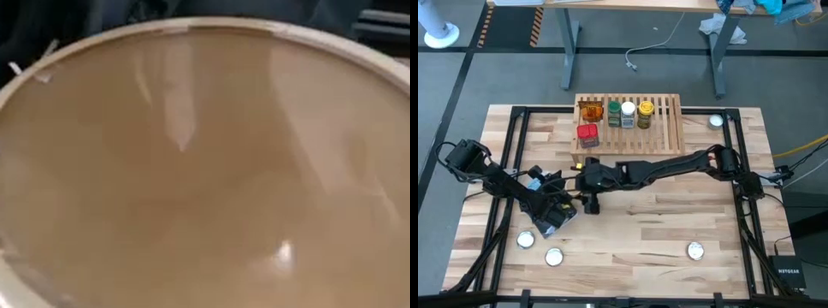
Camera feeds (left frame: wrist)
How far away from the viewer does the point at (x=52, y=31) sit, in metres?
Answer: Roughly 0.140 m
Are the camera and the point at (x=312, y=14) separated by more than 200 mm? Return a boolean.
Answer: False
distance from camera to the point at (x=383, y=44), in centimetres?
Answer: Roughly 39.2 cm
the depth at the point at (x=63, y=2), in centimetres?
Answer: Roughly 13.8 cm
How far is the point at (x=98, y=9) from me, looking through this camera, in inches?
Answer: Roughly 5.7 in
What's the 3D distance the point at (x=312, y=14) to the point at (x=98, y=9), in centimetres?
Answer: Roughly 6.1 cm
